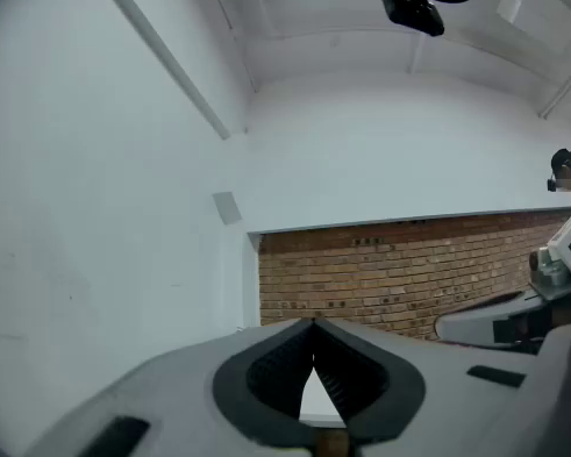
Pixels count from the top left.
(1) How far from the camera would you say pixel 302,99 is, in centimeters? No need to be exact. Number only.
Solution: 142
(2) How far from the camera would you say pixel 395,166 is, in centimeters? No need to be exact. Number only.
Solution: 103
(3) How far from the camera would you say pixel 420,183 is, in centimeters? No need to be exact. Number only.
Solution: 96
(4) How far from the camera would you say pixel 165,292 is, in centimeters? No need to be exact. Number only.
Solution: 69
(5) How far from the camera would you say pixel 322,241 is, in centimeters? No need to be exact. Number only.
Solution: 120
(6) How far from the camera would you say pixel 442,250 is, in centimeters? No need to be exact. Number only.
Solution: 93
